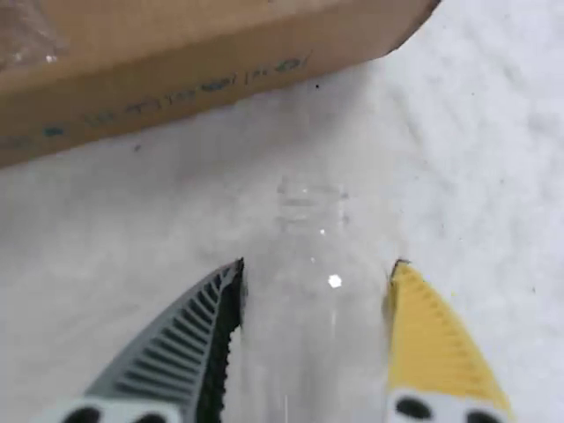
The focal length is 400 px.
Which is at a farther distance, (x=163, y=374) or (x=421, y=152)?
(x=421, y=152)

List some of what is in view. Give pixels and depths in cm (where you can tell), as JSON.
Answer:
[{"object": "cardboard box", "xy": [177, 79], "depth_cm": 10.6}, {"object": "clear bottle", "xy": [308, 345]}]

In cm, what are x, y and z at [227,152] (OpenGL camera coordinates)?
(-2.0, 2.3, -14.5)

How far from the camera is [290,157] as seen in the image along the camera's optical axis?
0.147m

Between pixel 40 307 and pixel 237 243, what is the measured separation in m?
0.069

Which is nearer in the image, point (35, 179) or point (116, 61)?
point (116, 61)

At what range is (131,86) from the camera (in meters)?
0.100

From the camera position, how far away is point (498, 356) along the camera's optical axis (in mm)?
147

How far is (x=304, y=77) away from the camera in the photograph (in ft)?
0.470

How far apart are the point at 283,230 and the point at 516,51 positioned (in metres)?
0.117

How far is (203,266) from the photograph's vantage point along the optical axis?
0.461 feet

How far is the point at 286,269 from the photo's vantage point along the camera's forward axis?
14.3cm

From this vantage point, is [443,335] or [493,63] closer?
[443,335]

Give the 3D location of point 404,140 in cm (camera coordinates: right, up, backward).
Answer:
(4.6, 2.8, -15.1)

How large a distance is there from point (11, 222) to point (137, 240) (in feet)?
0.138

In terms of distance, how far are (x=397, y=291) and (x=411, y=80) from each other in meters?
0.086

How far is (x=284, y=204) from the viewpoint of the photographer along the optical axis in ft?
0.476

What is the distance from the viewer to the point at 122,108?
4.47 inches
